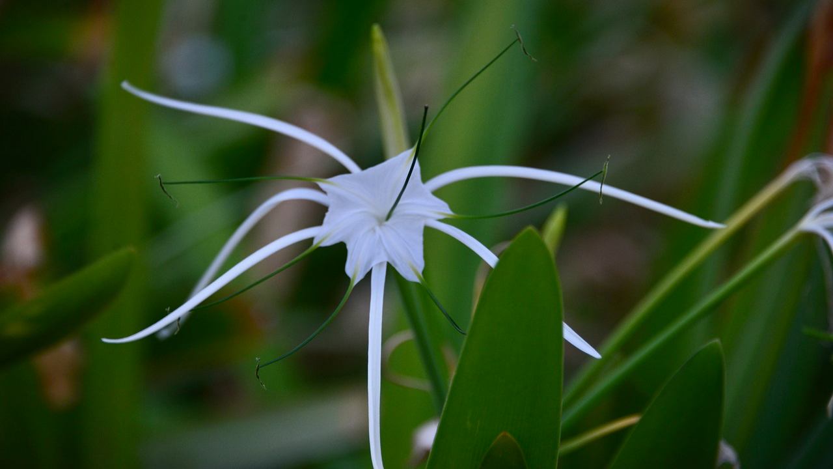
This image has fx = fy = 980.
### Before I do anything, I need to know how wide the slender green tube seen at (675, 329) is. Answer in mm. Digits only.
4

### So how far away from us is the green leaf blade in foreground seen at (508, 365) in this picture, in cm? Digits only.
24.7

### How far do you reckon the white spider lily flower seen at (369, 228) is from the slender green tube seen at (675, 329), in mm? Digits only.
94

